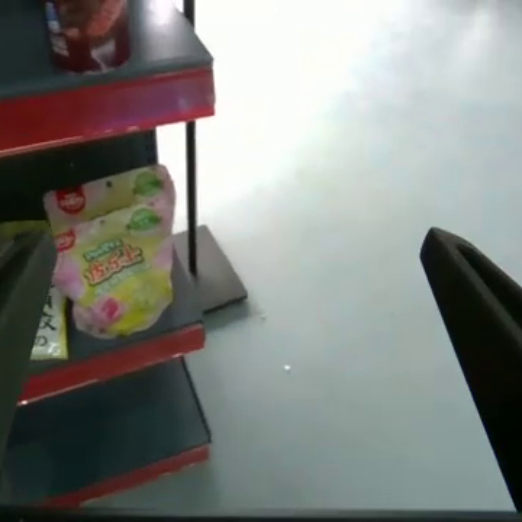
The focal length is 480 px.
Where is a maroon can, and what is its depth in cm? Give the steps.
Location: (87, 22)
Endpoints: (50, 36), (128, 36)
Span in the image = 128 − 50 = 78 px
Physical span ≈ 5.9 cm
Distance = focal length × physical span ÷ span in the image = 480 × 5.9 ÷ 78 = 36.3 cm
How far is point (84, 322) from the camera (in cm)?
68.4
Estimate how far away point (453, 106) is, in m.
2.226
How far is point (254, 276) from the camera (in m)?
1.592
